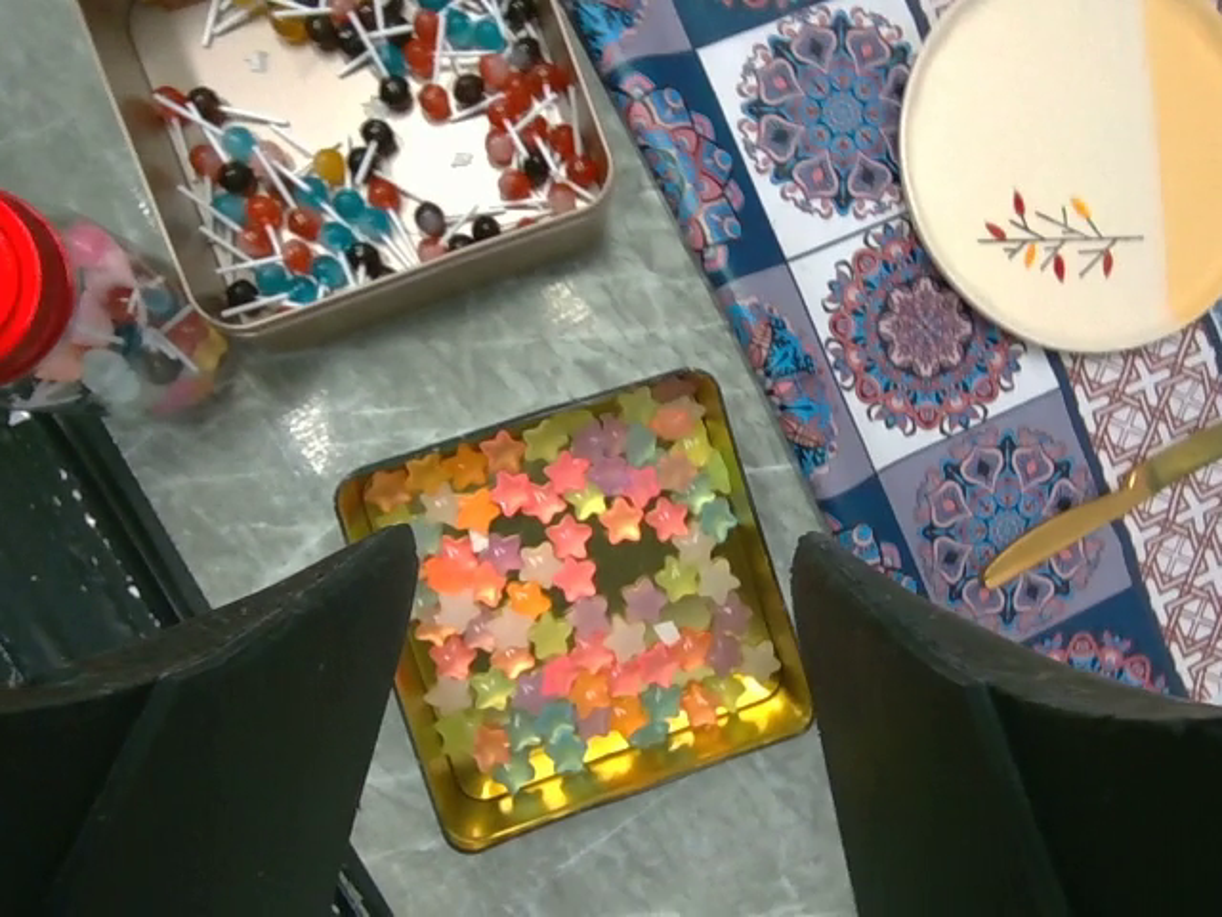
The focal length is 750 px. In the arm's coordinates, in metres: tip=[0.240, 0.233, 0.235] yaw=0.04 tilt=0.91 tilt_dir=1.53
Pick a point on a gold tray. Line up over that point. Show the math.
Gold tray: pixel (680, 635)
Where the gripper would land: (574, 507)
Offset right in the image: about 0.052 m
Offset up in the image: about -0.063 m
Image right, in the arm's axes = (cos(yaw), sin(yaw)) = (cos(0.04), sin(0.04)) = (0.999, 0.040)
Image up, in the arm's axes = (-sin(yaw), cos(yaw)) = (-0.040, 0.999)
Move = offset right * image right + offset up * image up = 0.052 * (0.999, 0.040) + (-0.063) * (-0.040, 0.999) = (0.054, -0.061) m
Target = tip + move = (0.240, 0.233) + (0.054, -0.061) = (0.294, 0.172) m
Distance to move = sqrt(0.054^2 + (-0.061)^2) = 0.081 m
Lined up already (within 0.02 m)? 0.081 >= 0.02, so no
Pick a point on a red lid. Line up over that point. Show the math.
Red lid: pixel (35, 272)
Where the gripper would land: (574, 507)
Offset right in the image: about -0.165 m
Offset up in the image: about 0.076 m
Image right, in the arm's axes = (cos(yaw), sin(yaw)) = (cos(0.04), sin(0.04)) = (0.999, 0.040)
Image up, in the arm's axes = (-sin(yaw), cos(yaw)) = (-0.040, 0.999)
Move = offset right * image right + offset up * image up = -0.165 * (0.999, 0.040) + 0.076 * (-0.040, 0.999) = (-0.168, 0.069) m
Target = tip + move = (0.240, 0.233) + (-0.168, 0.069) = (0.072, 0.302) m
Distance to move = sqrt((-0.168)^2 + 0.069^2) = 0.182 m
Lined up already (within 0.02 m)? 0.182 >= 0.02, so no
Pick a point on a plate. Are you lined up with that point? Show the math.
Plate: pixel (1062, 142)
Where the gripper would land: (574, 507)
Offset right in the image: about 0.256 m
Offset up in the image: about 0.190 m
Image right, in the arm's axes = (cos(yaw), sin(yaw)) = (cos(0.04), sin(0.04)) = (0.999, 0.040)
Image up, in the arm's axes = (-sin(yaw), cos(yaw)) = (-0.040, 0.999)
Move = offset right * image right + offset up * image up = 0.256 * (0.999, 0.040) + 0.190 * (-0.040, 0.999) = (0.248, 0.200) m
Target = tip + move = (0.240, 0.233) + (0.248, 0.200) = (0.488, 0.433) m
Distance to move = sqrt(0.248^2 + 0.200^2) = 0.319 m
Lined up (within 0.02 m)? 0.319 >= 0.02, so no
